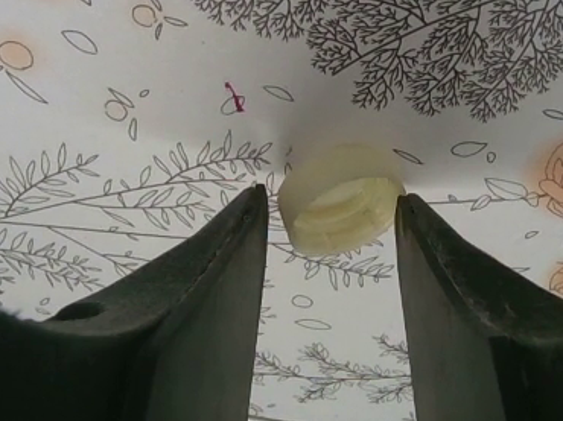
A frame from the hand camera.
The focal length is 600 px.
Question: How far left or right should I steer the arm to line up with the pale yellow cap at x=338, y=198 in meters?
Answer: 0.002 m right.

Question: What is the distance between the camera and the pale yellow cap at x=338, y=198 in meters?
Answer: Around 0.153 m.

